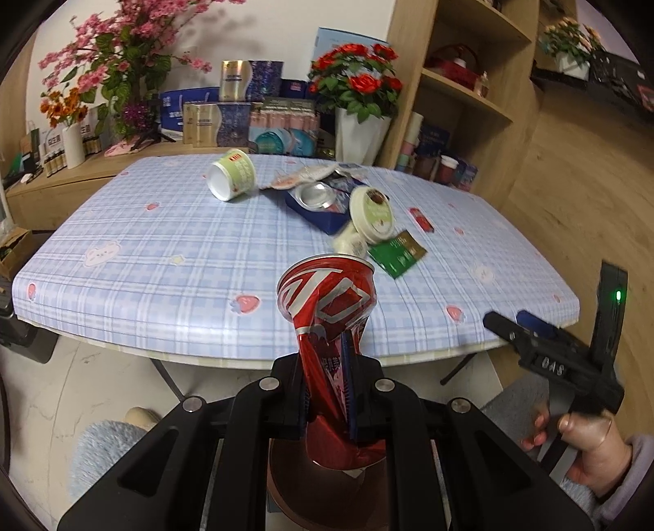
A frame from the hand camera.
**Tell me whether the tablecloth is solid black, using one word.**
No

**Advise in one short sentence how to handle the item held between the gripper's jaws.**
Grip it firmly and watch for sharp edges where the metal is crumpled.

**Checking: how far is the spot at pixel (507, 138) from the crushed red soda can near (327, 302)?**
97.5 centimeters

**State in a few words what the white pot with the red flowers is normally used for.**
Holding plants or flowers

